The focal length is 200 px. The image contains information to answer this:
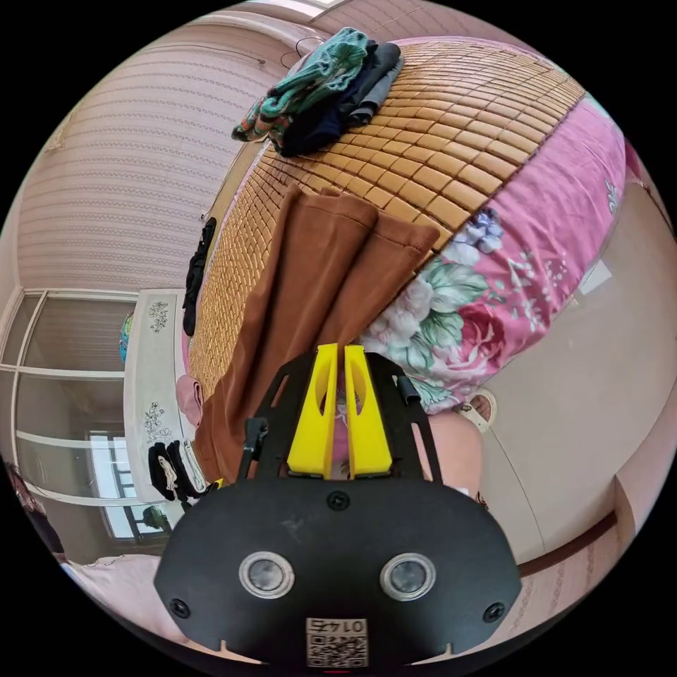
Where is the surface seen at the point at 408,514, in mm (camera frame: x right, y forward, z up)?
(18, 39, -44)

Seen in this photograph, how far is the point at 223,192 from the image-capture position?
38.30 inches

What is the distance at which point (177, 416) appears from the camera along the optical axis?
109.0 centimetres

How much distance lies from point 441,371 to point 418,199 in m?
0.170

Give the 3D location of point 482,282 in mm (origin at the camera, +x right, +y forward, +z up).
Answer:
(114, 130, 51)

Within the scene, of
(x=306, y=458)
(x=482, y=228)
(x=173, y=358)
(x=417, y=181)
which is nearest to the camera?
(x=306, y=458)

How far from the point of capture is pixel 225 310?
0.571 m

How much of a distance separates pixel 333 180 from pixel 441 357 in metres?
0.289

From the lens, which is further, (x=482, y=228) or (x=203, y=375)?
(x=203, y=375)

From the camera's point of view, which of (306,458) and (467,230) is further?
(467,230)

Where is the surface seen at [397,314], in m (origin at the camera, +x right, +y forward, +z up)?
(0.054, 0.183, 0.030)

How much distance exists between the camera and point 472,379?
0.524 feet

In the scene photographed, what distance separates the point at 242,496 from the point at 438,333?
168 mm

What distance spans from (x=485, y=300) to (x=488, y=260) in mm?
33

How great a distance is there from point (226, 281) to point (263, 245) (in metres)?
0.284

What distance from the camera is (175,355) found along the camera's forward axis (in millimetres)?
1333

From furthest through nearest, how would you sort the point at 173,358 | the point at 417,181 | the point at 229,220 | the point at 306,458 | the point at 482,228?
the point at 173,358 > the point at 229,220 > the point at 417,181 > the point at 482,228 > the point at 306,458

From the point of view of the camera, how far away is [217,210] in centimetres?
99.2

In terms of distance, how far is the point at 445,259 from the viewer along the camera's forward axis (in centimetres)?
15.0

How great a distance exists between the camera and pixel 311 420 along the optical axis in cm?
7.3

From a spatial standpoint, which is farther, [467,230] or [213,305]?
[213,305]

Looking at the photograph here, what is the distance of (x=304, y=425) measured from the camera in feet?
0.234

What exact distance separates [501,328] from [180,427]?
66.21 inches
